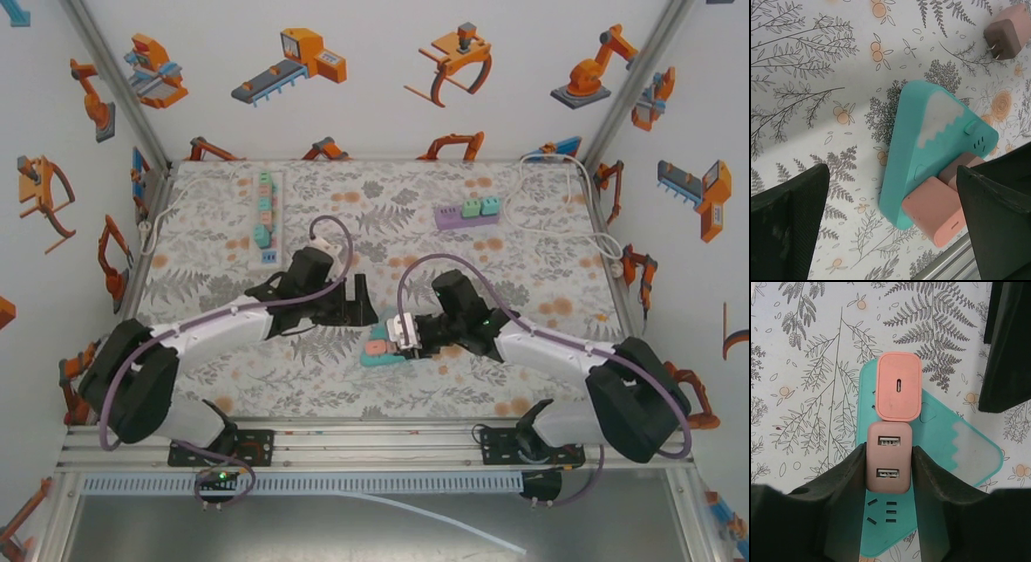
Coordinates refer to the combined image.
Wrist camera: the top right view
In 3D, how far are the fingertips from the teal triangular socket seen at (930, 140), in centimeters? Distance is 5.4 centimeters.
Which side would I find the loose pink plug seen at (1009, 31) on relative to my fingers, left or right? Right, as far as I can tell.
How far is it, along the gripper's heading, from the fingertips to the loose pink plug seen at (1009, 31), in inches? Approx. 6.3 inches.
